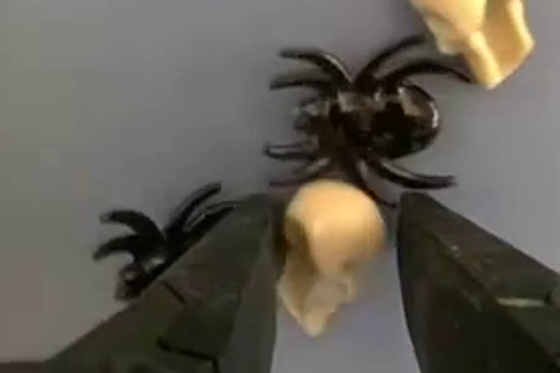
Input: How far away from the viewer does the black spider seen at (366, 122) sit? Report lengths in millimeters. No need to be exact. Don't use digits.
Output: one hundred six millimetres
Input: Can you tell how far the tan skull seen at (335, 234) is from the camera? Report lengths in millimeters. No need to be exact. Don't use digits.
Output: one hundred one millimetres
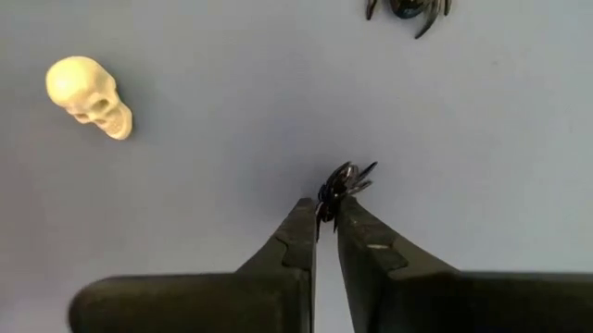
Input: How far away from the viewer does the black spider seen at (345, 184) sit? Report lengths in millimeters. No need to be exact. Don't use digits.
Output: one hundred four millimetres
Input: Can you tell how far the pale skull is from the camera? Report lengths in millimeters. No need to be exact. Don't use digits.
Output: eighty millimetres
